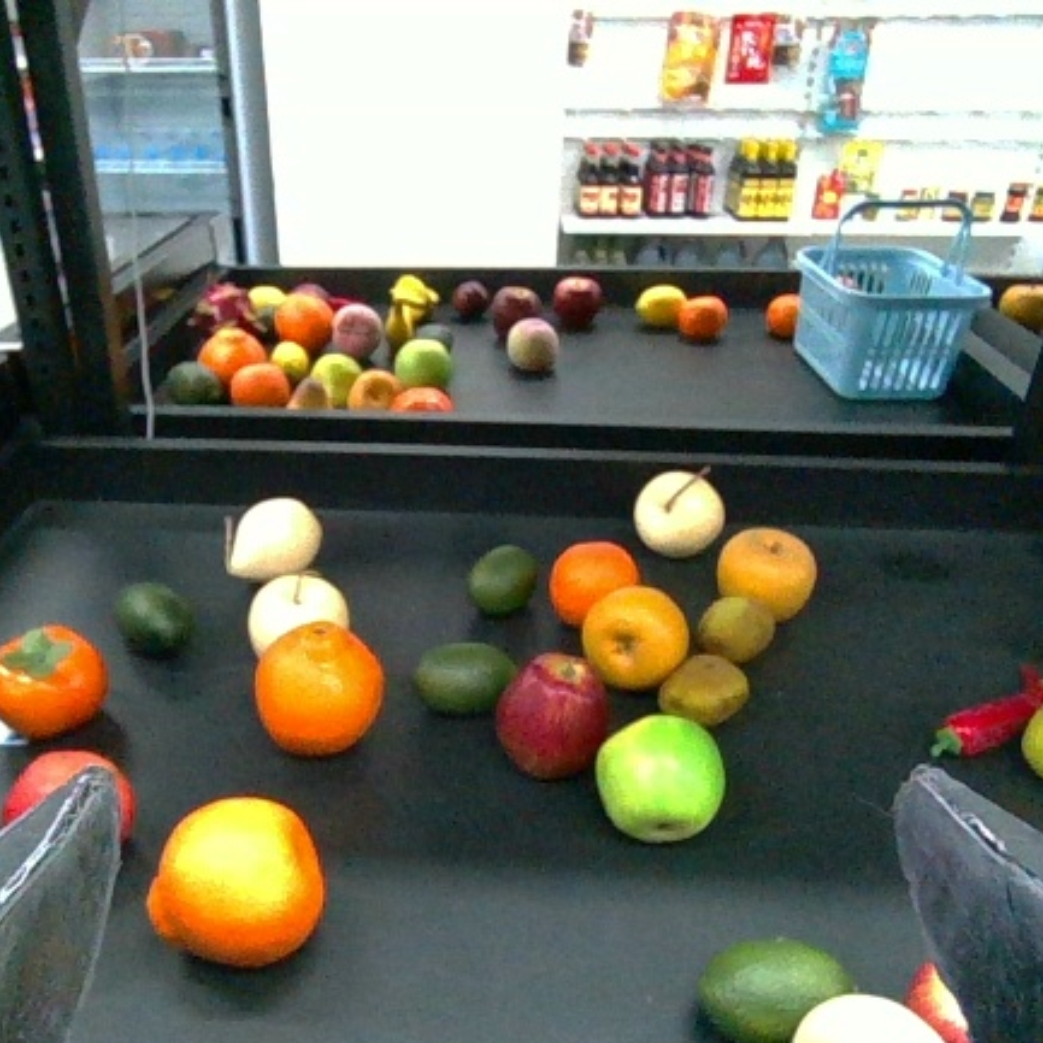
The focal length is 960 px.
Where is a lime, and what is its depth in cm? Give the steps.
Location: (762, 986)
Edges: (719, 1030), (812, 947)
Size in pixels = sqrt((812 - 719)**2 + (1030 - 947)**2) = 125 px
Physical size ~ 6.8 cm
Distance = focal length * physical size / size in pixels = 960 * 6.8 / 125 = 52.2 cm
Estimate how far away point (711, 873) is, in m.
0.625
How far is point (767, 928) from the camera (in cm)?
58.8
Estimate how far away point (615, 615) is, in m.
0.782
